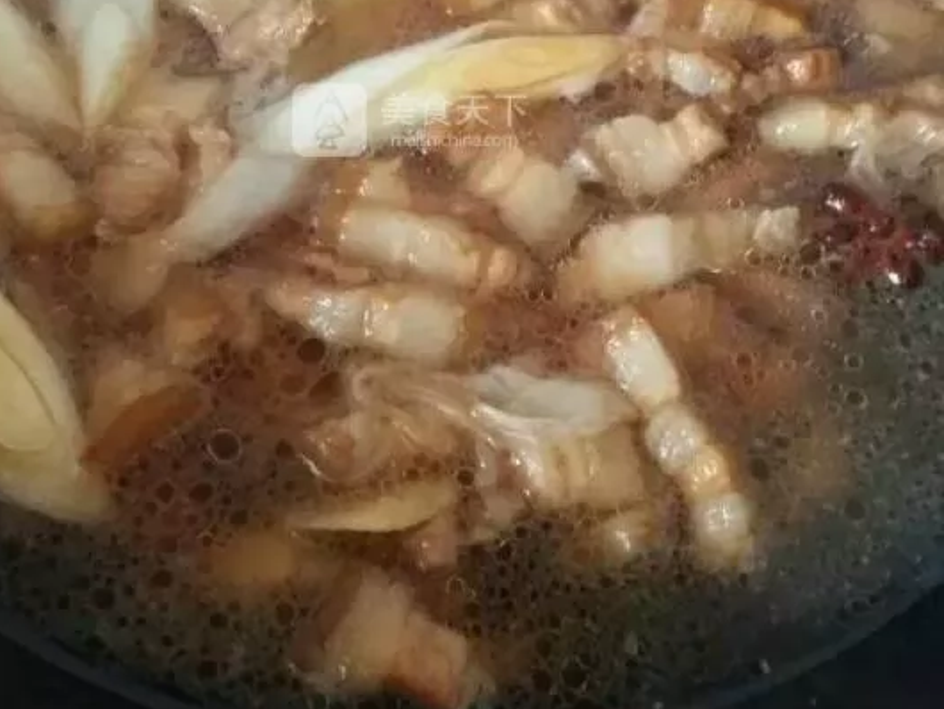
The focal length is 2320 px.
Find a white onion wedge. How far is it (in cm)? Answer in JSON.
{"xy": [431, 88], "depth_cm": 39.0}
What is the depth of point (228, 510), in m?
0.355
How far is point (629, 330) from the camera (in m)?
0.367
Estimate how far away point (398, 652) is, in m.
0.342
